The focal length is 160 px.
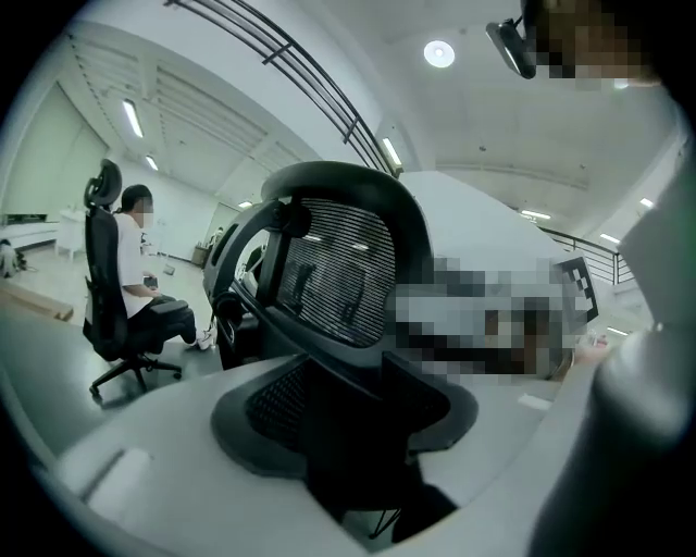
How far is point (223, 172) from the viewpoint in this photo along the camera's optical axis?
122.13 inches

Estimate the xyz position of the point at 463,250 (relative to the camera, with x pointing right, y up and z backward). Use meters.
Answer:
(1.874, 0.397, -2.315)

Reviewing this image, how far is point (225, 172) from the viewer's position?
308.2 centimetres

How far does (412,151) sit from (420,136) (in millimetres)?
532

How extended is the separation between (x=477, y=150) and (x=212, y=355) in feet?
24.576

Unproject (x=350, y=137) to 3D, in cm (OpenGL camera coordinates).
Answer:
(5.2, 222.0, -219.0)

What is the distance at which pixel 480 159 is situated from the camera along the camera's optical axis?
384.9cm

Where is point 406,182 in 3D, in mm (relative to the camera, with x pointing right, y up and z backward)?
(1278, 2033, -3194)

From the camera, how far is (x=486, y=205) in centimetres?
220.8

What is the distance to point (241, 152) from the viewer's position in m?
2.149

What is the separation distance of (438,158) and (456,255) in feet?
15.724

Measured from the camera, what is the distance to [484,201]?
223.9 centimetres

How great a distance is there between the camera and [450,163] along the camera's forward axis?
470.0 cm

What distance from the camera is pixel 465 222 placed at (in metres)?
2.371

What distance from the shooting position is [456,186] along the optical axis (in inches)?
101.31
